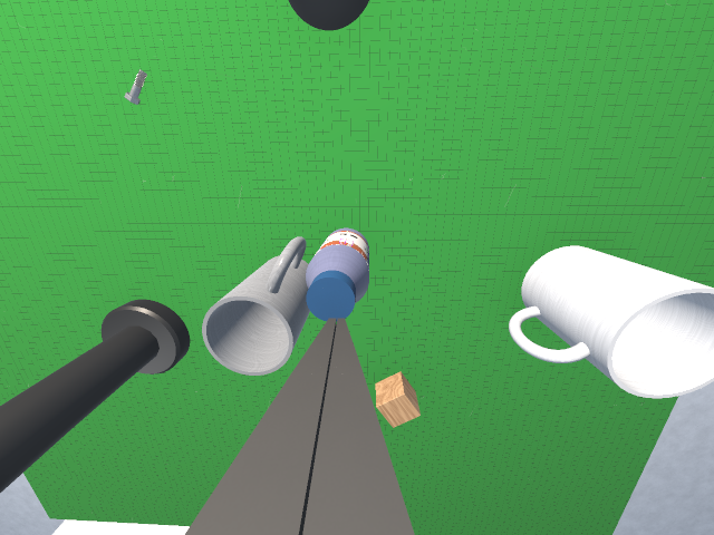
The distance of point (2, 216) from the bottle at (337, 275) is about 38.3 centimetres.
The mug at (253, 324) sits 24.9 centimetres from the camera.
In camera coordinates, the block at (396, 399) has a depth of 28.6 centimetres.
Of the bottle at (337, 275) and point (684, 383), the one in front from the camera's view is the bottle at (337, 275).
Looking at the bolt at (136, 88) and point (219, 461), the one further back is point (219, 461).
